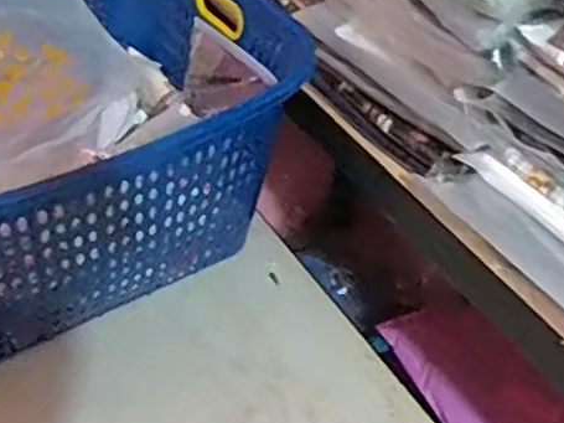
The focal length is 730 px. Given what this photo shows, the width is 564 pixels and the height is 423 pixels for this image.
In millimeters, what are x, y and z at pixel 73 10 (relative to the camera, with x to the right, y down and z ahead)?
(-278, -269, 949)

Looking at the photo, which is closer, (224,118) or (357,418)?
(224,118)

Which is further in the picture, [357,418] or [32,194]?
[357,418]

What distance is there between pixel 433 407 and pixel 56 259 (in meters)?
0.684

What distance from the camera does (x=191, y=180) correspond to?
2.419 ft

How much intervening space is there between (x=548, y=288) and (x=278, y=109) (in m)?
0.309

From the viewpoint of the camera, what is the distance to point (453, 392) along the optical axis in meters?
1.179

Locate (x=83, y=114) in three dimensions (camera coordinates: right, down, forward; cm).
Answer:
(-24.2, -11.8, 86.6)

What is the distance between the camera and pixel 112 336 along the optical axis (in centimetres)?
83.0

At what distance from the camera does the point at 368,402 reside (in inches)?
32.07

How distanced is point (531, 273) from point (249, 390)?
0.317m

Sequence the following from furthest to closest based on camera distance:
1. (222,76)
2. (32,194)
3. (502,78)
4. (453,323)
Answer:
(453,323)
(222,76)
(502,78)
(32,194)

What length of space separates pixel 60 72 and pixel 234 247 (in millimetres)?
317

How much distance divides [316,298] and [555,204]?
0.322 metres

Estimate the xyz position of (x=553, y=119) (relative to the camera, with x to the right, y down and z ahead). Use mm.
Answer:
(235, -80, 677)

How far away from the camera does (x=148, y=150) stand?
0.664 m

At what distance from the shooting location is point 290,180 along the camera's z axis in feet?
5.035

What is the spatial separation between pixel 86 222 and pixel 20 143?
171 mm

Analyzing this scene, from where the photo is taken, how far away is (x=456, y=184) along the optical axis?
2.540ft

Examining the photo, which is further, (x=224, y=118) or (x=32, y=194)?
(x=224, y=118)

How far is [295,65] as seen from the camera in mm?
753

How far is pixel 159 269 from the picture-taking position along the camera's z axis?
2.738ft

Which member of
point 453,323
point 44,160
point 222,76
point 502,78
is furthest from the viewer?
point 453,323
